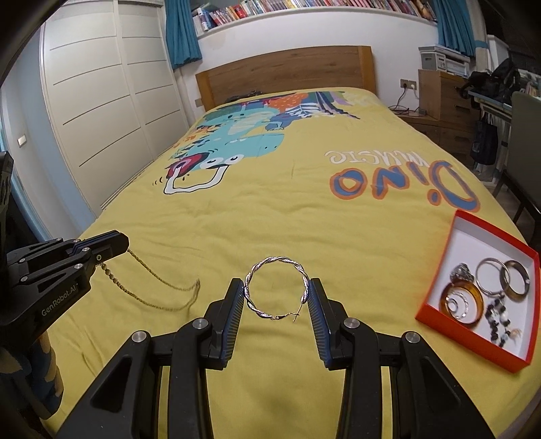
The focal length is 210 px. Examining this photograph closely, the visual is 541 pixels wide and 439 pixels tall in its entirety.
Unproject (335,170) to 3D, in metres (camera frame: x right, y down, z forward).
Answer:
(0.137, -0.138, 0.453)

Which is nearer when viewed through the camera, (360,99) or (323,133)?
(323,133)

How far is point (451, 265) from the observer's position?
21.9 centimetres

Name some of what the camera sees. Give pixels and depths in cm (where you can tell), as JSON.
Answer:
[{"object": "yellow dinosaur bedspread", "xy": [270, 216], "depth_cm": 37.6}, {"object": "red box", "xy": [439, 315], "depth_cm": 15.6}, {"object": "twisted silver hoop earring", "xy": [276, 261]}]

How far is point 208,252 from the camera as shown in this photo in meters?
0.343

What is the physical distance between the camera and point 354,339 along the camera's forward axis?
6.4 centimetres

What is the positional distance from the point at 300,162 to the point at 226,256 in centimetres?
32.0

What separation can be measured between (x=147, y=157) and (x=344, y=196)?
1.555 m

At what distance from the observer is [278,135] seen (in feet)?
2.459

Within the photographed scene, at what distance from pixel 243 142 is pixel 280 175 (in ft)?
1.265

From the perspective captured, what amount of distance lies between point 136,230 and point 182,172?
292 mm

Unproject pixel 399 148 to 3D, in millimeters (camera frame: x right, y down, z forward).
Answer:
(374, -246, 512)

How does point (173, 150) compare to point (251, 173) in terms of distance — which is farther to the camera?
point (173, 150)

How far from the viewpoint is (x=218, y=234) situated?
373 millimetres

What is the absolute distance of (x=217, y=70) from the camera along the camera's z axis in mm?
1407

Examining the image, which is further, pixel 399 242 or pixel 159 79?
pixel 159 79

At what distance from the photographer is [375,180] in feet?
1.295

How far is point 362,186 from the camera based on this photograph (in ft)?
1.279
